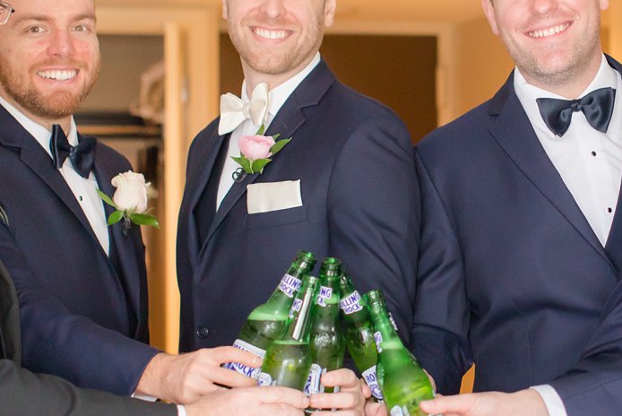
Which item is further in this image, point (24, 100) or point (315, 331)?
point (24, 100)

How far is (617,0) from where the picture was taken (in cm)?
620

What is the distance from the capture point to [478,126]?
2.97 metres

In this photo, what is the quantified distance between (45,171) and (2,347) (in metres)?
0.68

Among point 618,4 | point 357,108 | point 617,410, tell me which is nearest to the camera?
point 617,410

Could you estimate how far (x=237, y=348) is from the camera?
8.27ft

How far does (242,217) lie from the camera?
9.16 feet

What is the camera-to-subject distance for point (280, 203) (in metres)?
2.76

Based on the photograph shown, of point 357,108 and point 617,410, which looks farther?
point 357,108

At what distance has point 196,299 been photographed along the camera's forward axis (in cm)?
284

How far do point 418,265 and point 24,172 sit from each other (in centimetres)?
90

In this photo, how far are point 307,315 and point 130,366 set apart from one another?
1.32ft

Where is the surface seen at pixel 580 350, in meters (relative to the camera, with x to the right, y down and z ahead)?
(0.56, 0.29, 2.73)

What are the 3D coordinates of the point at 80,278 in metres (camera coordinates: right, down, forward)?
(-0.50, 0.15, 2.99)

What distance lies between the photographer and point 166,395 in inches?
104

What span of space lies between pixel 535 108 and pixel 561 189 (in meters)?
0.27

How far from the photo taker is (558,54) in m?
2.95

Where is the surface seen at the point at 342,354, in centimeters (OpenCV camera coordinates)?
(6, 29, 267)

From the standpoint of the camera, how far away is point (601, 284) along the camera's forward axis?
2.72 meters

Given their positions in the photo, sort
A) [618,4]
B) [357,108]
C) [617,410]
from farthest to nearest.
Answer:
[618,4]
[357,108]
[617,410]

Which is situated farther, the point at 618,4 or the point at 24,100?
the point at 618,4

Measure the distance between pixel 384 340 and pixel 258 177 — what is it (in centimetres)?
48

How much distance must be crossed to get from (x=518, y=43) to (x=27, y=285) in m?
1.19
